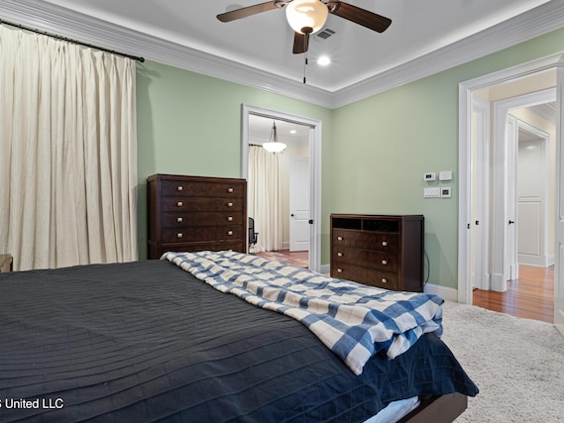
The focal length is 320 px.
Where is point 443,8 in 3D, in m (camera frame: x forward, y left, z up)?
(2.89, -1.51, 1.90)

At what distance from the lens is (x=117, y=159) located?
3275 millimetres

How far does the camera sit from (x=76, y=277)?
5.36 feet

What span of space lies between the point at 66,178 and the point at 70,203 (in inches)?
9.1

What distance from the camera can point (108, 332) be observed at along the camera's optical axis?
894 mm

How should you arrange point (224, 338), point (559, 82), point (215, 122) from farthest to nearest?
point (215, 122) > point (559, 82) > point (224, 338)

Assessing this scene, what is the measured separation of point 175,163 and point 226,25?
5.19 feet

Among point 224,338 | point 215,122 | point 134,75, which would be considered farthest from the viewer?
point 215,122

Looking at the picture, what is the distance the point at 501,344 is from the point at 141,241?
3.46m

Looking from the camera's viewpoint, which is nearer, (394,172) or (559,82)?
(559,82)

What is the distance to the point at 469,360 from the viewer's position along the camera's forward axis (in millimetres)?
2110

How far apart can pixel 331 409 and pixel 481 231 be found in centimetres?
418

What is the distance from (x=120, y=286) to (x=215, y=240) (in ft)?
6.57

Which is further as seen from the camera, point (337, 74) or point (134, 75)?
point (337, 74)

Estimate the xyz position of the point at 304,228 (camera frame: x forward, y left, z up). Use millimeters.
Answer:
(8015, -589, -429)

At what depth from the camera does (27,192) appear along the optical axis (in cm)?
282

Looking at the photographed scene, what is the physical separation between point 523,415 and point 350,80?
434 centimetres

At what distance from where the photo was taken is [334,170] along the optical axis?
204 inches

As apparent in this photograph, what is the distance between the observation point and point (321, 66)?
4190 mm

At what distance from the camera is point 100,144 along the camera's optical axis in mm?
3174

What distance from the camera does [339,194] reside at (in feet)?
16.7

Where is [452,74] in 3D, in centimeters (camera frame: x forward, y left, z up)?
(357, -197, 158)
